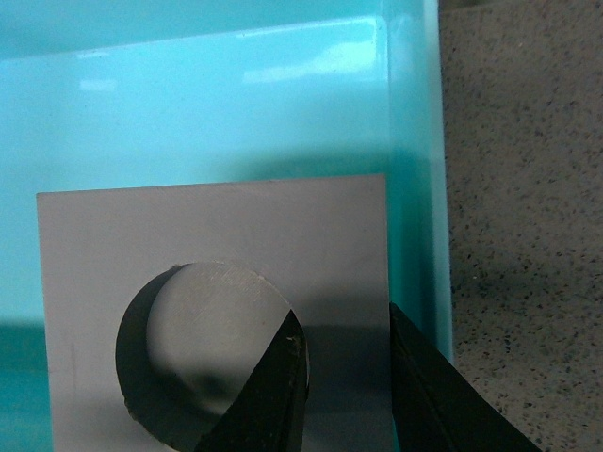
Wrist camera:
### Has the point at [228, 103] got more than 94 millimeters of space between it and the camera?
yes

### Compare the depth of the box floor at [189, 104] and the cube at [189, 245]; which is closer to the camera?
cube

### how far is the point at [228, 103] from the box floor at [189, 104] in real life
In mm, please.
26

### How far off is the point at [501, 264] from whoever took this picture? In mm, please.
188

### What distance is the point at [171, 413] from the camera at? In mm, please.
100

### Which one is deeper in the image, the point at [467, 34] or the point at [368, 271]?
point at [467, 34]

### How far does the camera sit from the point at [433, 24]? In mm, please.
109

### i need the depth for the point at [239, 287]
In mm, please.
99

